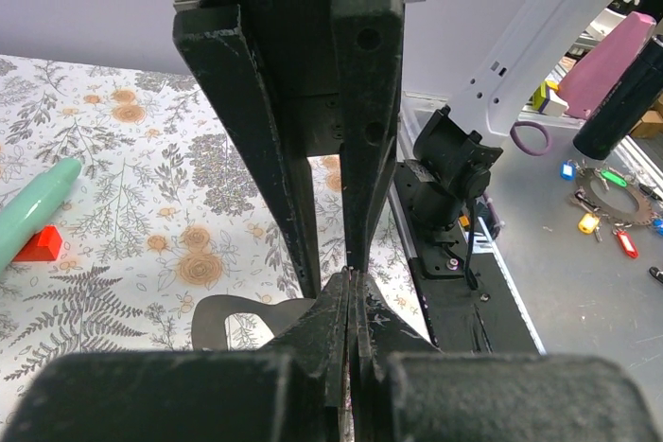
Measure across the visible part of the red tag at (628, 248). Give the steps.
Real size ≈ 4.4 cm
Edges: (620, 231), (634, 258)
Size in pixels = √((634 − 620)² + (258 − 231)²) = 30 px
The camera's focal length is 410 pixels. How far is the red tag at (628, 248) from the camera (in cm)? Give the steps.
Distance from the camera = focal length × real size ÷ size in pixels = 410 × 4.4 ÷ 30 = 60.1 cm
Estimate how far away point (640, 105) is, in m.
0.679
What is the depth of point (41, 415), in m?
0.030
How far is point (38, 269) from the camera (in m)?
0.382
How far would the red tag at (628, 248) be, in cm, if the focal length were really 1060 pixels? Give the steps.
Distance from the camera = focal length × real size ÷ size in pixels = 1060 × 4.4 ÷ 30 = 155.5 cm
